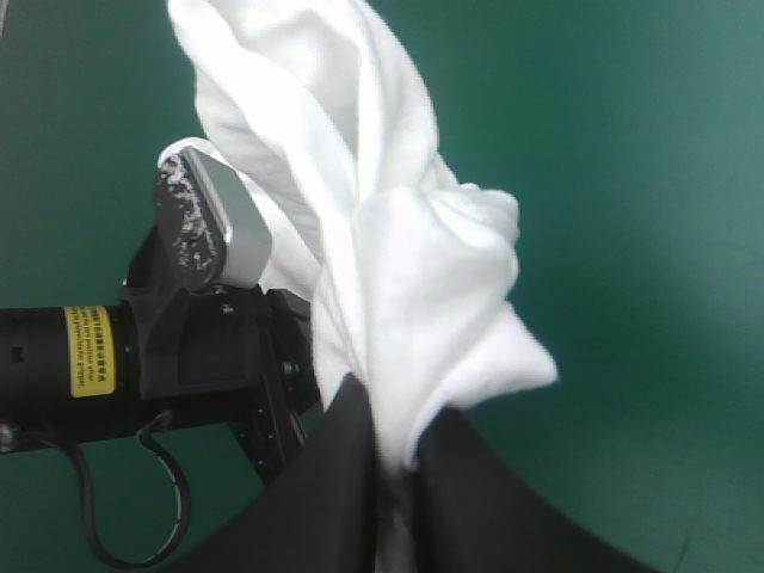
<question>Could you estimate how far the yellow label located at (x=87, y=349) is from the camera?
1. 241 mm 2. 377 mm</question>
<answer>1. 241 mm</answer>
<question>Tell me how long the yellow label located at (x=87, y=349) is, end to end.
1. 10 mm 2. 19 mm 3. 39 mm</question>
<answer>3. 39 mm</answer>
